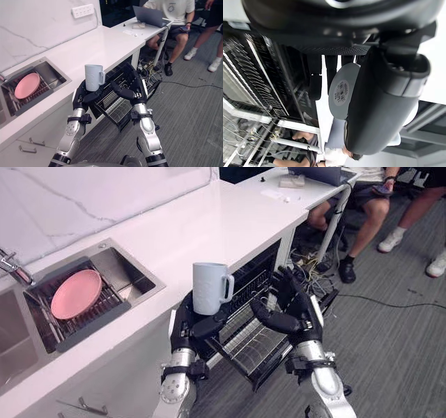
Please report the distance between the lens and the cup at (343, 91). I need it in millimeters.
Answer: The camera is 104 mm from the cup at (343, 91).
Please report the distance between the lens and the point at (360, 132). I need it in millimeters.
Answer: The camera is 61 mm from the point at (360, 132).
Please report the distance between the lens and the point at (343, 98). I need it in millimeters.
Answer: The camera is 102 mm from the point at (343, 98).
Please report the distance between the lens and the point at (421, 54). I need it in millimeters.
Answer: The camera is 46 mm from the point at (421, 54).
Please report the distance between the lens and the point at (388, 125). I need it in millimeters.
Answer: The camera is 53 mm from the point at (388, 125).
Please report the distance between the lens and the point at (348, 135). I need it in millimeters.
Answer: The camera is 71 mm from the point at (348, 135).
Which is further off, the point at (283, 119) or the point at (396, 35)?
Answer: The more distant is the point at (283, 119).
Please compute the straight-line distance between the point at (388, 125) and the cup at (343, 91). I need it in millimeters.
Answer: ~58 mm
